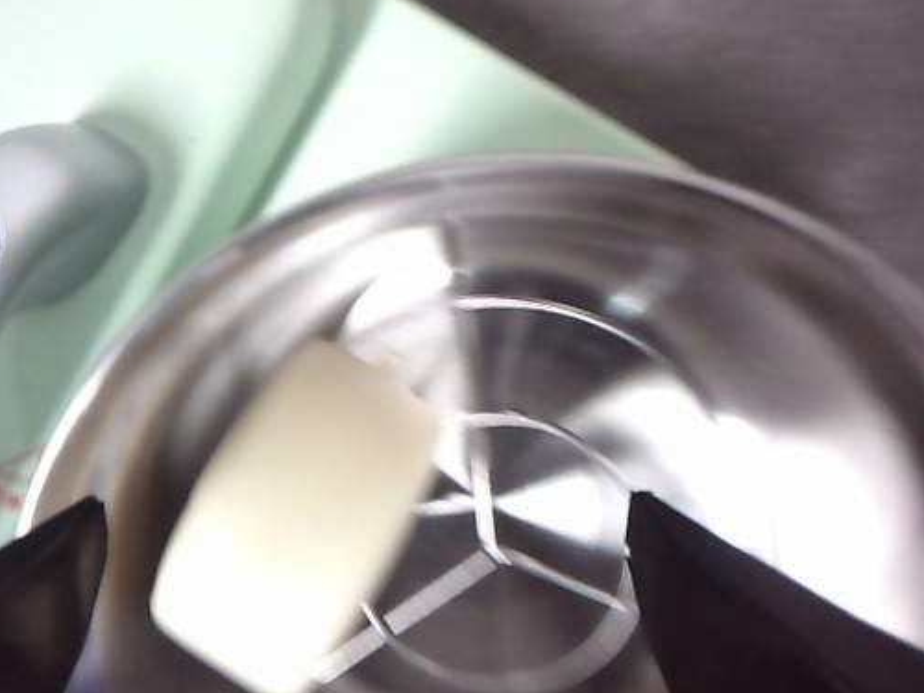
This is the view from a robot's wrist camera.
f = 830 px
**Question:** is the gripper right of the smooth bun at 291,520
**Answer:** Yes

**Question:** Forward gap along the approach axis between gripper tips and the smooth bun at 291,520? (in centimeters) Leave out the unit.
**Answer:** 0.9

